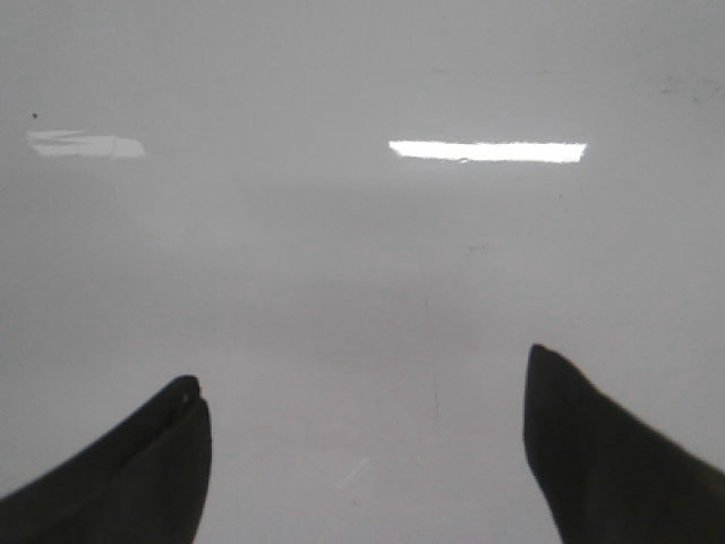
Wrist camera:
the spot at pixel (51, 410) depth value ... 15.0 inches
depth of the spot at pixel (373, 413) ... 13.7 inches
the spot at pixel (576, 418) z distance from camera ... 3.6 inches
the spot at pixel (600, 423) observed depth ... 3.5 inches
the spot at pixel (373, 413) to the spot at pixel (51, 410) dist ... 8.7 inches
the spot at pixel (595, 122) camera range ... 12.0 inches
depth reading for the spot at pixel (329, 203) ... 13.1 inches
